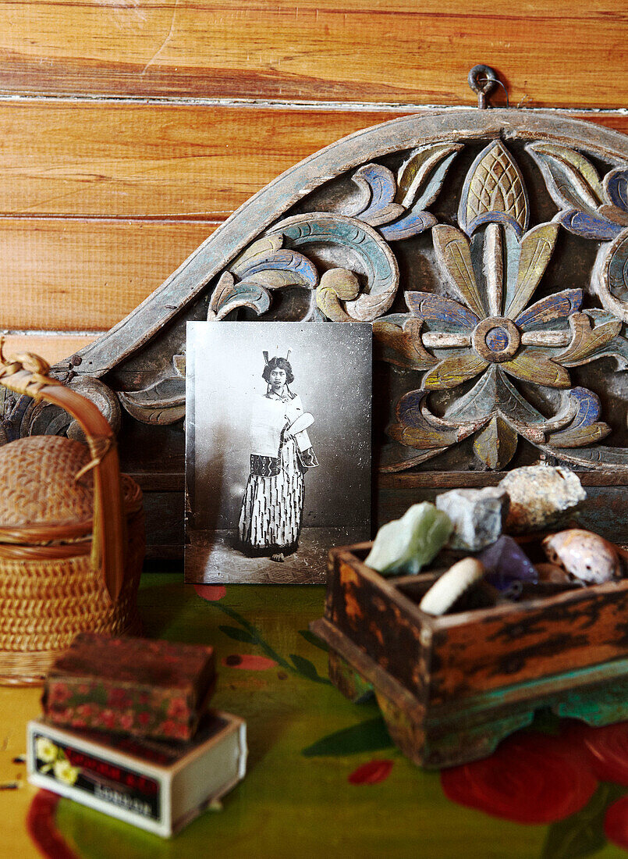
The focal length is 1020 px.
Of the black and white photograph near (275, 447) and the purple amethyst stone near (506, 564), the more remote from the camera is the black and white photograph.
Relative to the camera, the rough mineral chunk near (541, 497) sits at a depth of 21.2 inches.
From the black and white photograph near (275, 447) to the purple amethyst stone near (506, 564) it is 7.1 inches.
The camera depth at the green crystal near (410, 541) is 19.0 inches.
